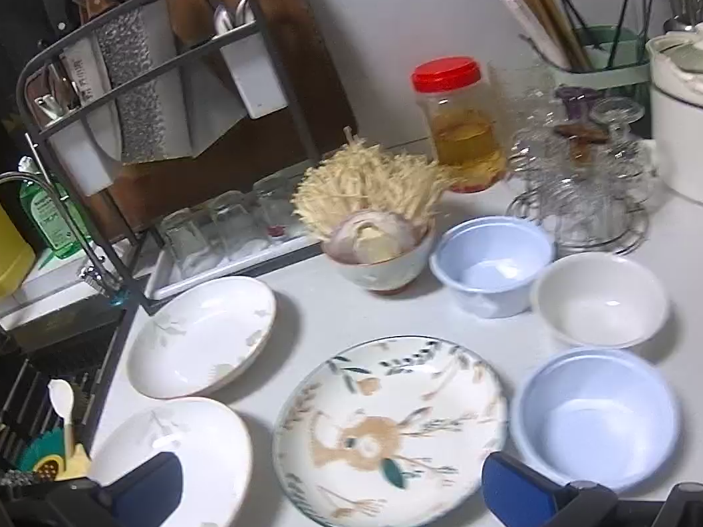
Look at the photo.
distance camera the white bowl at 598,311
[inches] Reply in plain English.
The white bowl at 598,311 is at a depth of 16.3in.

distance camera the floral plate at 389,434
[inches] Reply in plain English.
The floral plate at 389,434 is at a depth of 15.2in.

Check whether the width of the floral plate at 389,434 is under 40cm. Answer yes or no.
yes

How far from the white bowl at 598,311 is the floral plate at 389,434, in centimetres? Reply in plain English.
The estimated distance from the white bowl at 598,311 to the floral plate at 389,434 is 23.0cm.

